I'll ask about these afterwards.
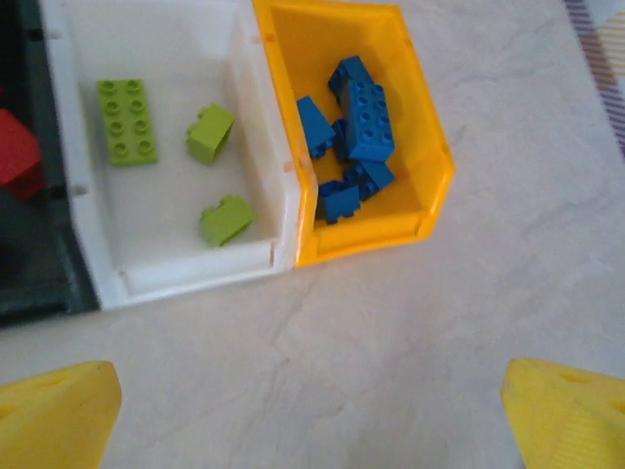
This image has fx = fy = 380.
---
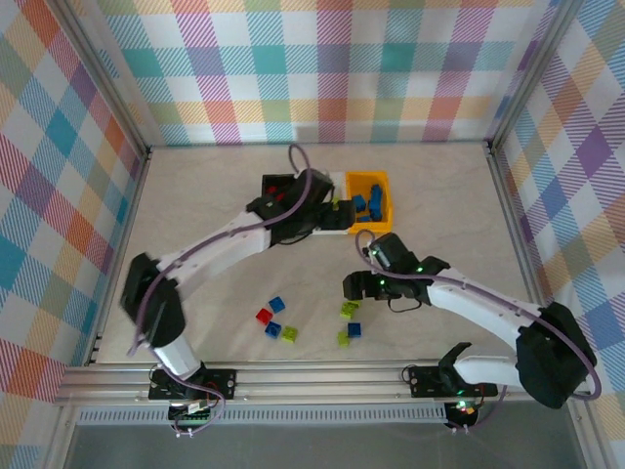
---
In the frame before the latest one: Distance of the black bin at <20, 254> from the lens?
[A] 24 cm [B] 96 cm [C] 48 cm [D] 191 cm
[A]
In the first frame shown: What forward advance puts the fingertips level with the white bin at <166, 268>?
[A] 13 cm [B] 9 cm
[A]
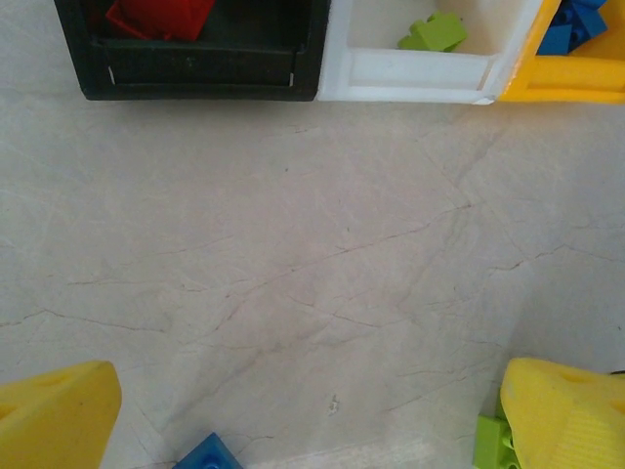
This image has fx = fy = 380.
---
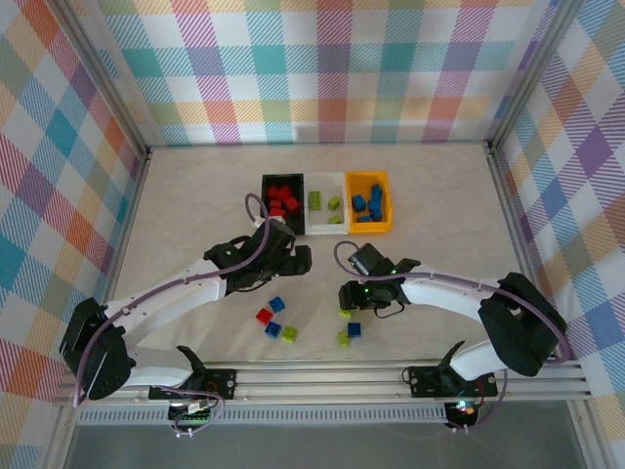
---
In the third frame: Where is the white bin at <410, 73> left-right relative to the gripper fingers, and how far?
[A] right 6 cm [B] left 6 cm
[A]
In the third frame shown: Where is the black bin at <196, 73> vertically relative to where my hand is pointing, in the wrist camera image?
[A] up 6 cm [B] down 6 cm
[A]
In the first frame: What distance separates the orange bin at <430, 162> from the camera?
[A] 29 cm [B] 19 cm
[A]
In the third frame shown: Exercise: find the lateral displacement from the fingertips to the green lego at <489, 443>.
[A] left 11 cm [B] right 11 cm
[B]
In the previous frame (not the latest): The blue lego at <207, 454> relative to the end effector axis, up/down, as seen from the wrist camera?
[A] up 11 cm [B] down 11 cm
[B]
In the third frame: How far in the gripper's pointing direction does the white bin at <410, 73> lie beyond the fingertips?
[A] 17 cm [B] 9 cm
[A]
